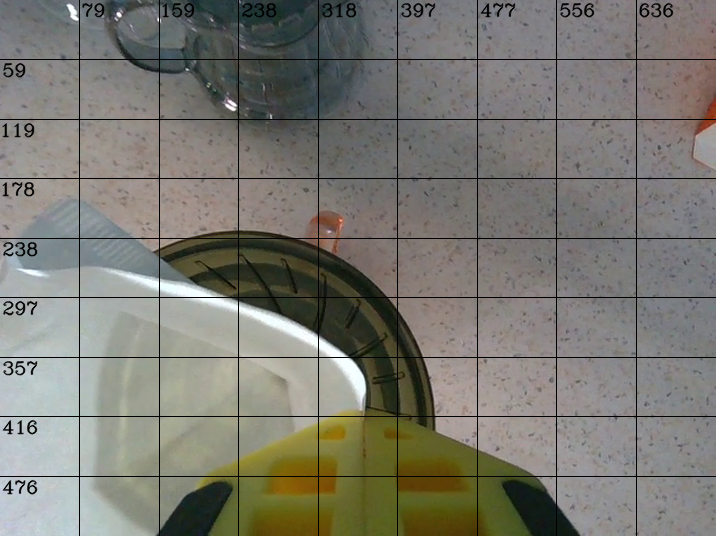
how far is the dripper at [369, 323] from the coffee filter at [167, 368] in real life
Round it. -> distance from the coffee filter at [167, 368] to the dripper at [369, 323] is roughly 6 centimetres
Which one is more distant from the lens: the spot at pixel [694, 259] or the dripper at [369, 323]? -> In this photo, of the spot at pixel [694, 259] and the dripper at [369, 323], the more distant one is the spot at pixel [694, 259].
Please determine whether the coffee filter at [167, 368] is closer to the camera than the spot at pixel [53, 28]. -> yes
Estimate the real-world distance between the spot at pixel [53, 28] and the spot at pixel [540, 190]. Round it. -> Taking depth into account, the spot at pixel [53, 28] and the spot at pixel [540, 190] are 33 centimetres apart.
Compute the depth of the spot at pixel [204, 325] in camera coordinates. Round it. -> The z-distance from the camera to the spot at pixel [204, 325] is 10 centimetres.
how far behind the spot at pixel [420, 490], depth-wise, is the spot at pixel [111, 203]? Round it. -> Along the depth axis, the spot at pixel [111, 203] lies beyond the spot at pixel [420, 490] by 21 centimetres.
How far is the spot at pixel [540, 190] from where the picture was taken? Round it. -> From the viewpoint of this photo, the spot at pixel [540, 190] is 29 centimetres away.
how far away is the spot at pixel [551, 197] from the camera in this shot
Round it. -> The camera is separated from the spot at pixel [551, 197] by 29 centimetres.
